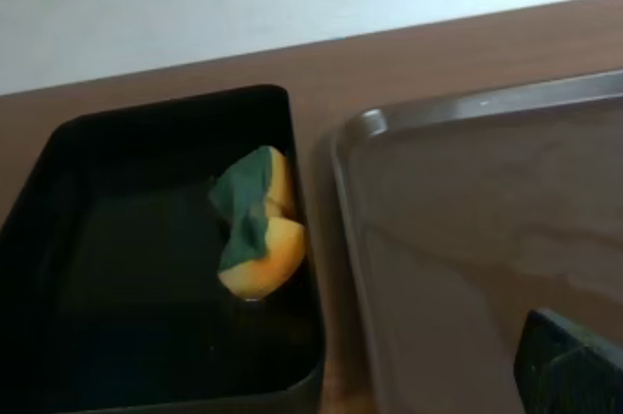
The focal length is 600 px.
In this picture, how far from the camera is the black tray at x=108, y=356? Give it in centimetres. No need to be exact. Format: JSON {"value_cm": 31}
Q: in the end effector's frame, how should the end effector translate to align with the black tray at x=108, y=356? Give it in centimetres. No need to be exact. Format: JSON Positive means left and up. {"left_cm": 6, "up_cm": -17}
